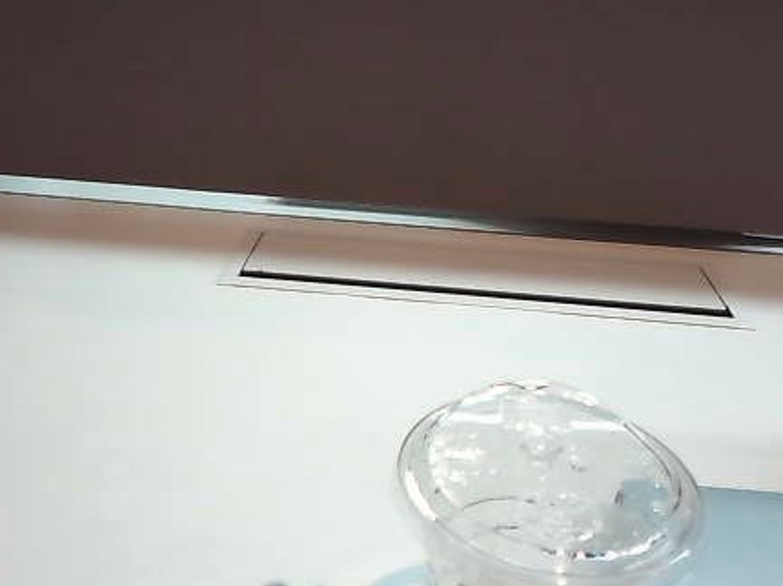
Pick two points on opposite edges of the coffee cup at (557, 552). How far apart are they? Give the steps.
Physical size ≈ 7.5 cm
Edge pixels: (427, 552), (691, 552)
Apparent size = 691 - 427 = 264 px
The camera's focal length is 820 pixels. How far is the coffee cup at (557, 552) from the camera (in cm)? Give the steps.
Depth = focal length × physical size / apparent size = 820 × 7.5 / 264 = 23.3 cm
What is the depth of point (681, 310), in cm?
63.8
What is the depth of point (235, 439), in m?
0.46
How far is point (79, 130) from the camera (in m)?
0.73
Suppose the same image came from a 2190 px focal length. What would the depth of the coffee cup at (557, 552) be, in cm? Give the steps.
Depth = focal length × physical size / apparent size = 2190 × 7.5 / 264 = 62.2 cm
